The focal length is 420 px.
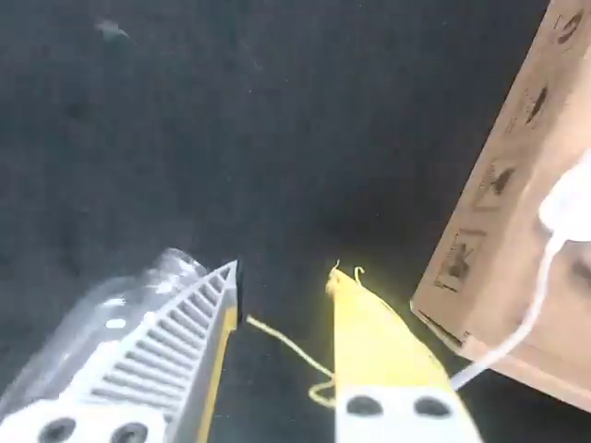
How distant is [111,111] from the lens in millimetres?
173

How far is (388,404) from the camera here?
0.076m

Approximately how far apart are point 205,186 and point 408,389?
0.118 metres

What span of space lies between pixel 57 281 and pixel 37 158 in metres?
0.051

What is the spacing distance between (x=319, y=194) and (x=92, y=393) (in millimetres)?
116

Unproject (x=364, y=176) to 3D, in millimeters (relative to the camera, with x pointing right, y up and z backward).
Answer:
(33, 16, -174)

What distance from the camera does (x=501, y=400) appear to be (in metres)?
0.177

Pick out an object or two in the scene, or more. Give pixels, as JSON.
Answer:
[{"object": "bottle", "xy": [139, 305]}, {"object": "cardboard box", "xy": [489, 240]}]

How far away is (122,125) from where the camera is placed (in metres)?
0.173

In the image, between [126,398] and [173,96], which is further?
[173,96]

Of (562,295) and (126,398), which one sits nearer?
(126,398)

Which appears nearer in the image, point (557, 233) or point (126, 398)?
point (126, 398)

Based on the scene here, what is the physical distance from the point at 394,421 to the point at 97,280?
140mm

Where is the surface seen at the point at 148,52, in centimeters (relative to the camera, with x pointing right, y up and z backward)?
(-5.6, 6.7, -17.3)

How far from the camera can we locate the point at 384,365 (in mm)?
88

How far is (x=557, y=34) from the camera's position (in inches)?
6.09

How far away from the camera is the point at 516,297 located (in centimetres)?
17.5

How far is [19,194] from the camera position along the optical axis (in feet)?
0.567
